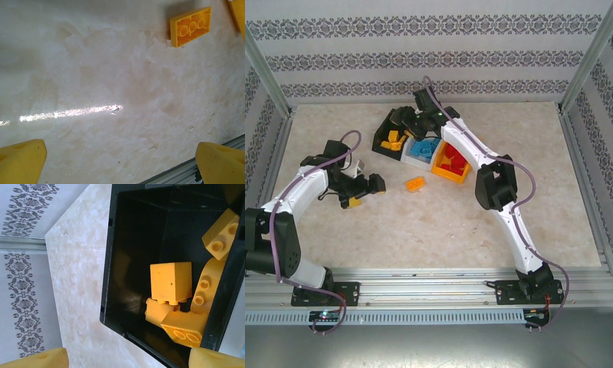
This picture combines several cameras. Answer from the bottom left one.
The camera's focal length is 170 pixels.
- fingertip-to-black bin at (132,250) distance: 116 mm
